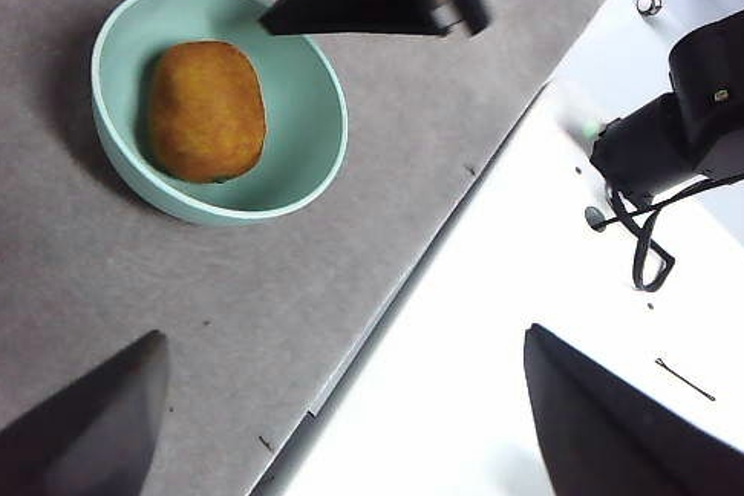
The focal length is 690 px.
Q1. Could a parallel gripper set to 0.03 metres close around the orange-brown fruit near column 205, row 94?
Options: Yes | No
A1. No

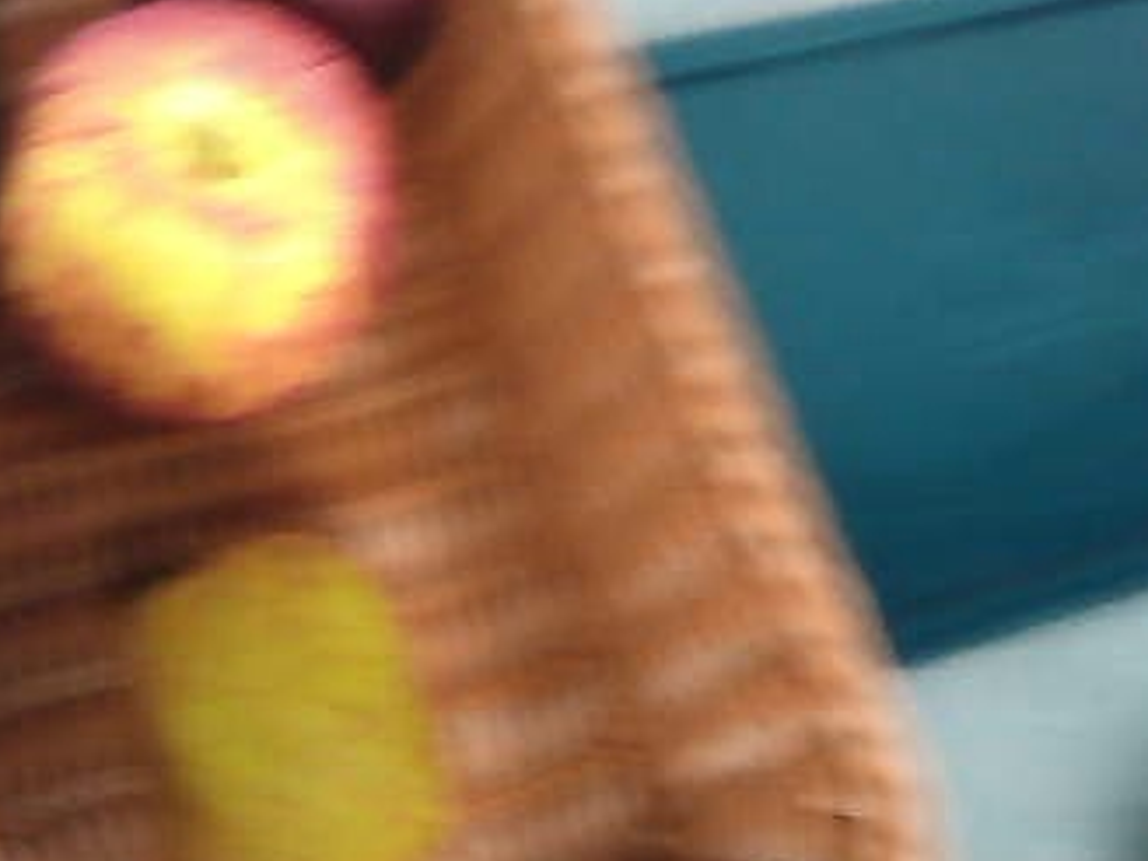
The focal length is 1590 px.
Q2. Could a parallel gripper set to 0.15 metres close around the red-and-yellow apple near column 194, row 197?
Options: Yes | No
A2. Yes

